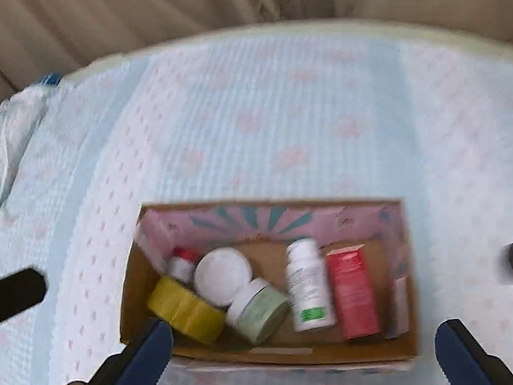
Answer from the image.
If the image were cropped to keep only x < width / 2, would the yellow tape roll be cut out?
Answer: no
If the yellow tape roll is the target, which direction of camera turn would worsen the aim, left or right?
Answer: right
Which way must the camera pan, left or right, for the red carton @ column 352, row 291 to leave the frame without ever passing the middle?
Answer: left
